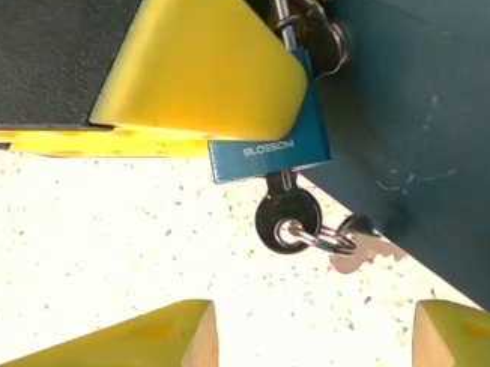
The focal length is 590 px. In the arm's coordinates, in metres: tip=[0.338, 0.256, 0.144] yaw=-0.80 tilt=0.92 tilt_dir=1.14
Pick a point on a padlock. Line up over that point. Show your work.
Padlock: at (235, 160)
Spot straight below the gripper: (479, 335)
Error right in the image ≈ -0.019 m
Error up in the image ≈ 0.032 m
Image right, in the arm's axes = (cos(yaw), sin(yaw)) = (cos(-0.80), sin(-0.80)) = (0.697, -0.717)
Image up, in the arm's axes = (-sin(yaw), cos(yaw)) = (0.717, 0.697)
Move = error right × image right + error up × image up = -0.019 × (0.697, -0.717) + 0.032 × (0.717, 0.697) = (0.010, 0.036) m
Target = tip + move = (0.338, 0.256) + (0.010, 0.036) = (0.348, 0.292) m
Distance to move = √(0.010² + 0.036²) = 0.037 m
Lined up to begin with (within 0.02 m)? 0.037 ≥ 0.02, so no
